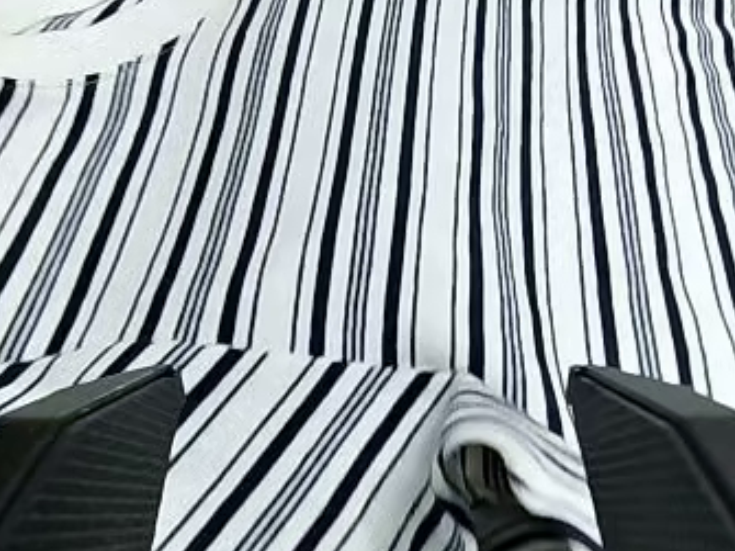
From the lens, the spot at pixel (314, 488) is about 13 centimeters away.
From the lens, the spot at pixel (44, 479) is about 6 centimeters away.
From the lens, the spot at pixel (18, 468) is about 6 centimeters away.
